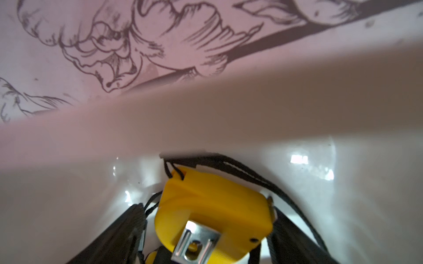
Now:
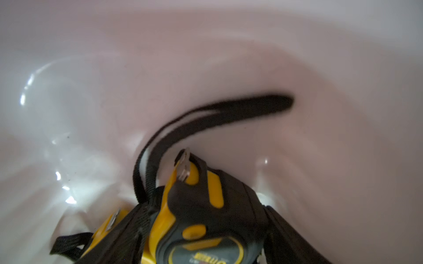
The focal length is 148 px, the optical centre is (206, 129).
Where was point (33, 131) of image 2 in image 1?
[119, 174]
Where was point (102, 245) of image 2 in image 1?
on the gripper
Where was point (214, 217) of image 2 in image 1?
moved
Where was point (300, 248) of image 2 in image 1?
on the gripper
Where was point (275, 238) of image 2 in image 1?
on the gripper
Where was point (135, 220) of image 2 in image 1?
on the gripper
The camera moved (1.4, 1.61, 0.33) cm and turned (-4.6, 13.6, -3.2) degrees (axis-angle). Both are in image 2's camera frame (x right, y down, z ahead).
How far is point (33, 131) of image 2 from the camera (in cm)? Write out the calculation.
Same point in image 1: (119, 174)
Lens distortion: small
Corrected for the turn = (119, 174) rotated by (4.6, -13.6, 3.2) degrees = (63, 162)
Shift in y = 162 - 131 = 31 px
Pixels from centre = 162 - 129 = 33 px
Depth = (focal length * move down - pixels from centre * move ahead) / shift = (148 * 1.61 - 33 * 0.33) / 31 = (238.28 - 10.89) / 31 = 227.39 / 31 = 7.3 cm
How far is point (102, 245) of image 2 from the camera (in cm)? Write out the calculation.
Same point in image 1: it moves with the camera, so can't triangulate
Depth by eye ≈ 5.8 cm
